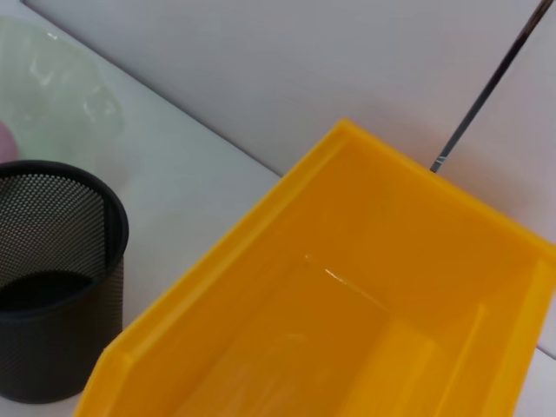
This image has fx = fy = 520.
Operator: Distance from pixel (442,368) to pixel (148,354)?
Options: 412mm | 201mm
Robot: 201mm
Operator: I'd like to know the distance between pixel (280,246) and pixel (393,356).
Options: 118mm | 60mm
Robot: 118mm
Operator: How much farther from the camera is pixel (280,246) than pixel (148,354)?
Options: 69mm | 98mm
Robot: 98mm
Operator: Depth reading at pixel (442,368)?
Options: 999mm | 187mm | 327mm | 572mm
Robot: 327mm
Operator: What distance separates pixel (91,62) from the camera?
Options: 789mm | 415mm
Robot: 415mm
Operator: what depth is pixel (393,356) at
Options: 225mm | 349mm
Robot: 349mm
Operator: From this vantage point, how far off is pixel (79,284)?
Options: 324mm | 1239mm | 634mm | 2425mm
Robot: 324mm
